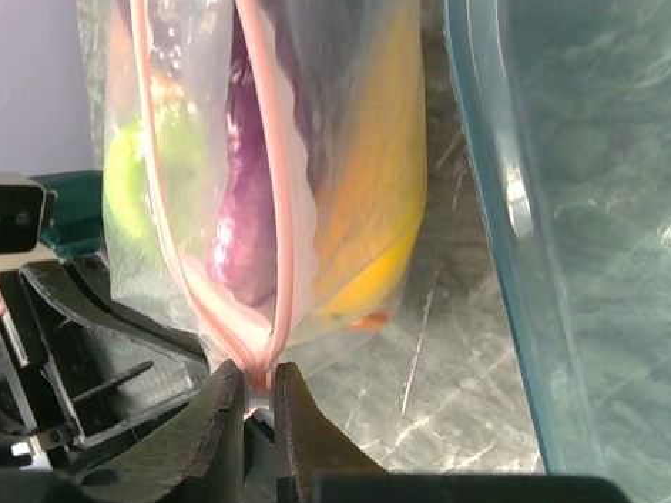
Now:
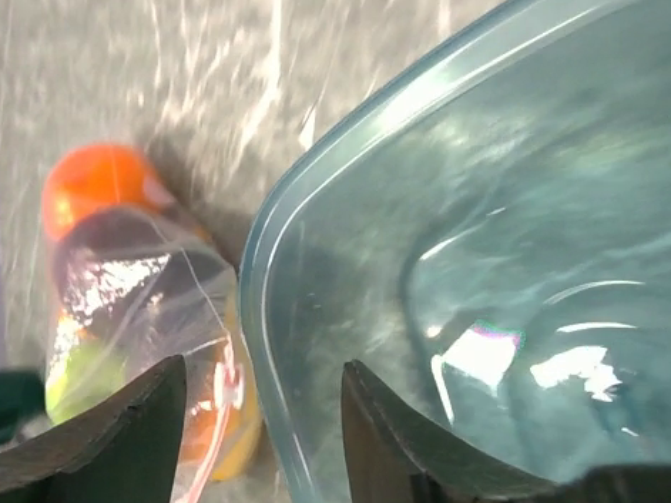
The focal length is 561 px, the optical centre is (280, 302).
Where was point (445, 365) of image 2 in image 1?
out of view
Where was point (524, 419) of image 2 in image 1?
out of view
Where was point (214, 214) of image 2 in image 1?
out of view
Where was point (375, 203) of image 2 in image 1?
out of view
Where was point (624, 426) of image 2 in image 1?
out of view
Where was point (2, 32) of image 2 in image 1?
out of view
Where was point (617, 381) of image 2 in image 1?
out of view
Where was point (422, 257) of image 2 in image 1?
out of view
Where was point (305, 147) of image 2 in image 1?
out of view
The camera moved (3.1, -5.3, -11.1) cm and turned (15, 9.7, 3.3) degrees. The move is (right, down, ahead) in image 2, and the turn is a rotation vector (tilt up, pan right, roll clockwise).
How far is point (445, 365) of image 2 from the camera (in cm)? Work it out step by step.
In image 1: out of view, so can't triangulate
Estimated depth ≈ 28.6 cm
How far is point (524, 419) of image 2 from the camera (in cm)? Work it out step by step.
In image 1: out of view, so can't triangulate
Estimated depth ≈ 26.1 cm
